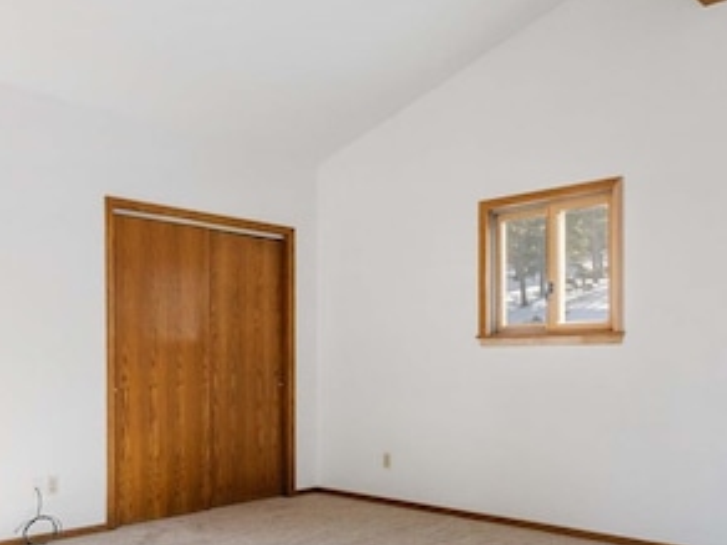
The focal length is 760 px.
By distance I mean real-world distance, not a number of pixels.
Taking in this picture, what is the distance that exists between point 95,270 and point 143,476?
4.46 ft

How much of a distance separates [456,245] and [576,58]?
4.31 ft

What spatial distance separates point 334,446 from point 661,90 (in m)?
3.28

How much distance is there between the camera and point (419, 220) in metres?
5.36

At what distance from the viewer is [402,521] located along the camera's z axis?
4.72m

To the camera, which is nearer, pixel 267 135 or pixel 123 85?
pixel 123 85

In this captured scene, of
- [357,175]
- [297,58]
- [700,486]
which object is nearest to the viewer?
[700,486]

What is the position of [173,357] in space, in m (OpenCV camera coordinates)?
(-1.29, 0.58, 5.01)

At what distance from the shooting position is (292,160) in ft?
19.2

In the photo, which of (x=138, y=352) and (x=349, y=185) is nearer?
(x=138, y=352)

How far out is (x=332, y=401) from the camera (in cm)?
579

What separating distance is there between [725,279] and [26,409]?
3.84m

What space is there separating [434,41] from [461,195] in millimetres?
974

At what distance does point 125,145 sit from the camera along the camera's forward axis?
4.79 meters

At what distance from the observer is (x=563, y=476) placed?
4439 mm

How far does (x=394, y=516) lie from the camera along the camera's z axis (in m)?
4.88

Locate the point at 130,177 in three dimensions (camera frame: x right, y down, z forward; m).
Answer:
(-1.47, -0.58, 4.80)

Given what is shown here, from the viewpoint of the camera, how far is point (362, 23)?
14.7ft

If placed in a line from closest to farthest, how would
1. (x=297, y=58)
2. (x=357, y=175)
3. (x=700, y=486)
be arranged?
(x=700, y=486)
(x=297, y=58)
(x=357, y=175)

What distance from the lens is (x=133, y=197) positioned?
4794 mm

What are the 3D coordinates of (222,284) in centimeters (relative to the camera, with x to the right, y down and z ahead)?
(-101, 10, 537)

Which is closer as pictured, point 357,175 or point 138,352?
point 138,352

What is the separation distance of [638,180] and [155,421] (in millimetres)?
3278
